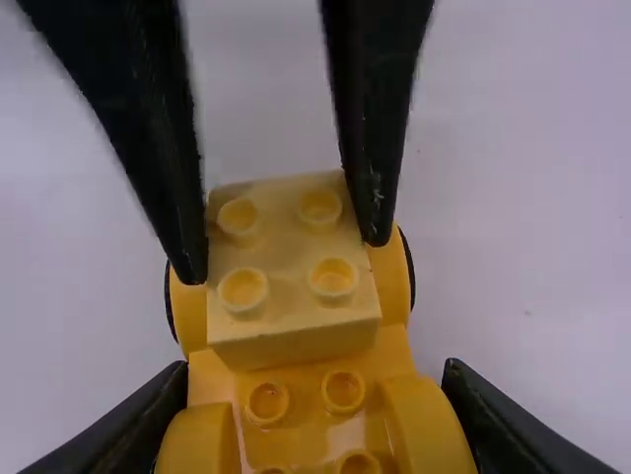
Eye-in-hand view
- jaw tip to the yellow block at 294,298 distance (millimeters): 32
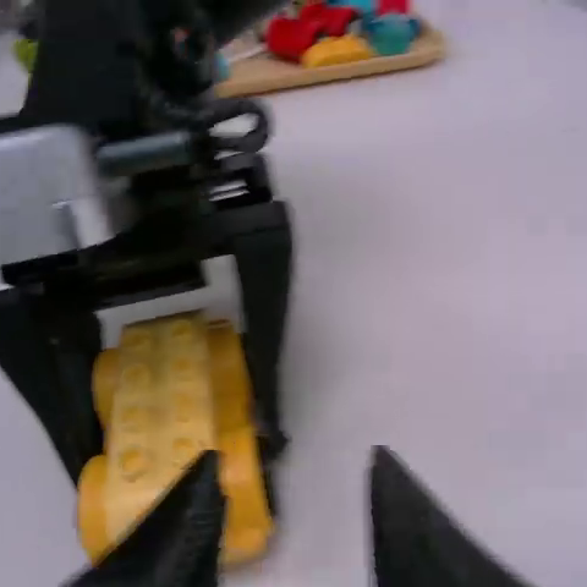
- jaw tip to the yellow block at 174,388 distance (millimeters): 80
